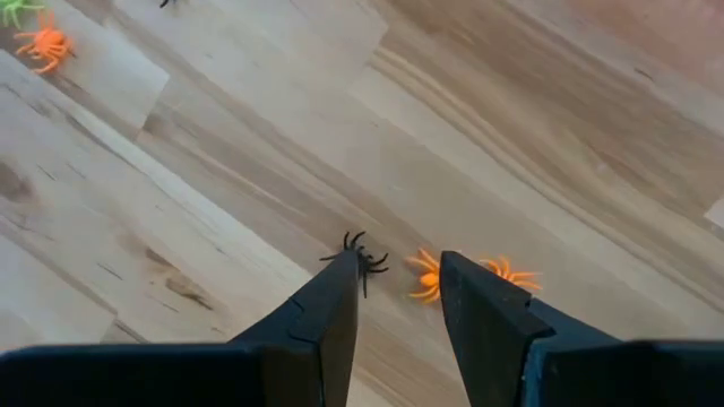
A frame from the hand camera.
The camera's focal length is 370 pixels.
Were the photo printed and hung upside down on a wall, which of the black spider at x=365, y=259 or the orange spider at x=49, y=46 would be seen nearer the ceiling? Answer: the black spider
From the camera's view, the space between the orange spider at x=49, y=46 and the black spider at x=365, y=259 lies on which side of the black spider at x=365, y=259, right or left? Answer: left
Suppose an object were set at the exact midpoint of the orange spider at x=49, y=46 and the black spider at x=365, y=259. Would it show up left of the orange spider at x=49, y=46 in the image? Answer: no
